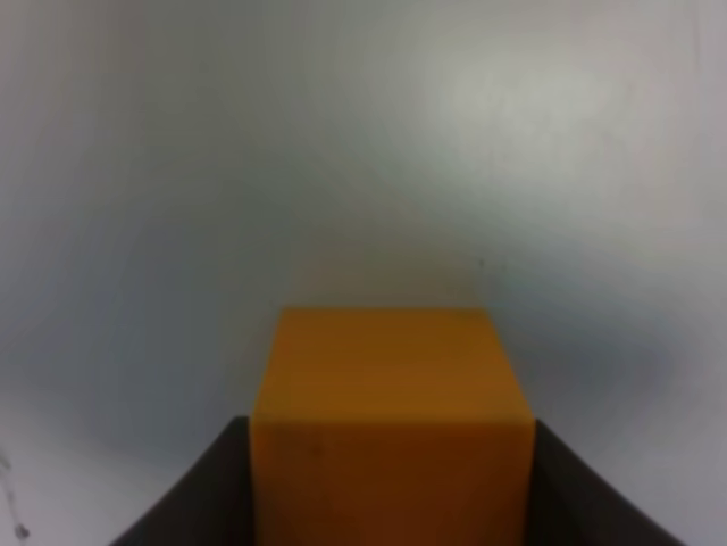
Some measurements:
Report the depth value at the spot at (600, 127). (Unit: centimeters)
12.9
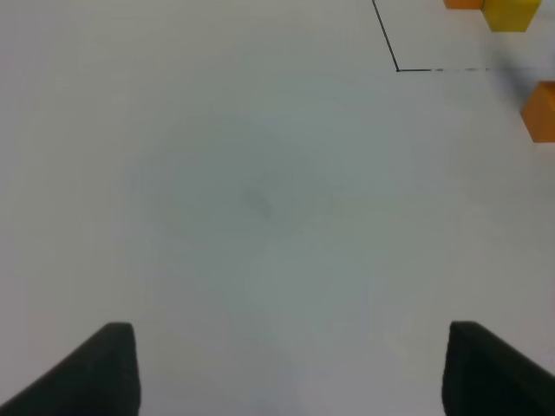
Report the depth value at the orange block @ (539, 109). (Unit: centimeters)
46.7
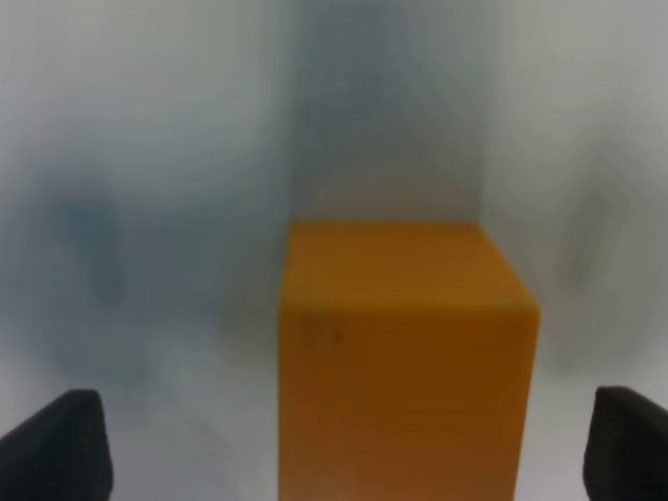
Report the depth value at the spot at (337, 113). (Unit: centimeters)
13.7
